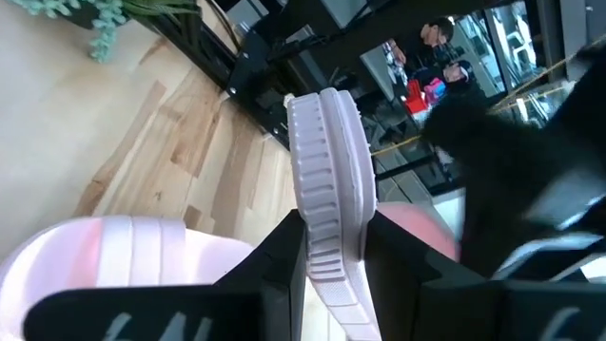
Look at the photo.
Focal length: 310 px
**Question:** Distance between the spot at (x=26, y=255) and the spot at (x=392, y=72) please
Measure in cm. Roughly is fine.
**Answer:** ~241 cm

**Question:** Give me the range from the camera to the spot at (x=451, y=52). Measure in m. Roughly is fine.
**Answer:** I'd say 3.36 m.

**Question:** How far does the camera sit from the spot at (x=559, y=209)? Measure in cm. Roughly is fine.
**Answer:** Looks like 14 cm.

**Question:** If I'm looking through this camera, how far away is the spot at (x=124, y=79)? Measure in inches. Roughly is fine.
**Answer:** 14 in, roughly.

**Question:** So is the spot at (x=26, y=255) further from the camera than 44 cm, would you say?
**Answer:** nope

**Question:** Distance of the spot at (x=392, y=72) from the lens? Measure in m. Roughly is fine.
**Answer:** Estimated at 2.31 m.

